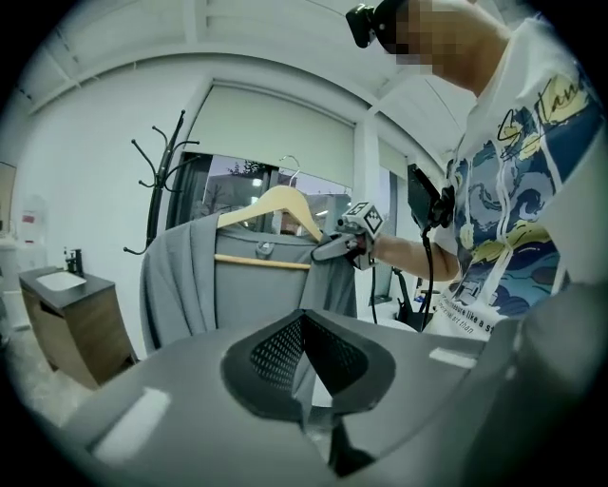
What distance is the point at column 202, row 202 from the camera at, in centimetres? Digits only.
95.8

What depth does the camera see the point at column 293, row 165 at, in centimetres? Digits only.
105.5

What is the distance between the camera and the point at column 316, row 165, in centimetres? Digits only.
112.1

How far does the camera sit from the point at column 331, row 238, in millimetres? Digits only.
330

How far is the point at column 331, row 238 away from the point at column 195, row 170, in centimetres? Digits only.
122.5

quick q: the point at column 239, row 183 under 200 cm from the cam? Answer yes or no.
Yes.

